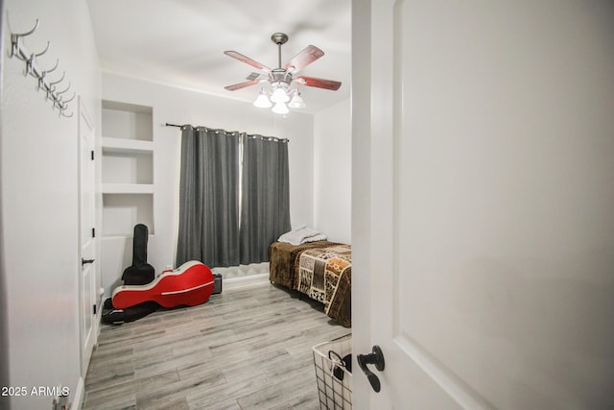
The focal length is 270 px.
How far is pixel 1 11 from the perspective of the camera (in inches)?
22.1

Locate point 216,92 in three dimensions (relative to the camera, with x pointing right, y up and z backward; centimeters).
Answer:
(-134, 166, -396)

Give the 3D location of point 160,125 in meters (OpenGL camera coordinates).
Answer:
(-1.98, 1.08, -3.62)

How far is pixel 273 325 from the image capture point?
9.53 ft

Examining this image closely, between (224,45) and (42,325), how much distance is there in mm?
2727

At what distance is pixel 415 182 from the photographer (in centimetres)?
62

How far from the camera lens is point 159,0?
2.13 meters

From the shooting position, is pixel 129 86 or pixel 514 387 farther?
pixel 129 86

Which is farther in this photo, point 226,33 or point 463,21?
point 226,33

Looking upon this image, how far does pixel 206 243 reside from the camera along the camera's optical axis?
12.5ft

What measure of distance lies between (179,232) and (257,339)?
1925mm

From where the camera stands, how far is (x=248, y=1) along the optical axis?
2133 mm

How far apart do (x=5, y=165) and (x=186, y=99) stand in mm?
3506

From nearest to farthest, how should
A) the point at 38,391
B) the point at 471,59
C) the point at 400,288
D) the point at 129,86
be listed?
the point at 471,59, the point at 400,288, the point at 38,391, the point at 129,86

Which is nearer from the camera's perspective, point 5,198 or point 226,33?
point 5,198

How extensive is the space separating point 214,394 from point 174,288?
168 cm

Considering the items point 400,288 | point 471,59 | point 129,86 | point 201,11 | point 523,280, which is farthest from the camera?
point 129,86

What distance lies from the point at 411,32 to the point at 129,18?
2.79m

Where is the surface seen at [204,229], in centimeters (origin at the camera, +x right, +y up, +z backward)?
(-146, -36, -381)

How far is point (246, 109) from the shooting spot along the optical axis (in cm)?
427

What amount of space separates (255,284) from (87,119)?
10.1 ft

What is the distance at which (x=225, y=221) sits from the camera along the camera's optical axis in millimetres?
3971

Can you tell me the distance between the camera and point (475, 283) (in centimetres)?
47
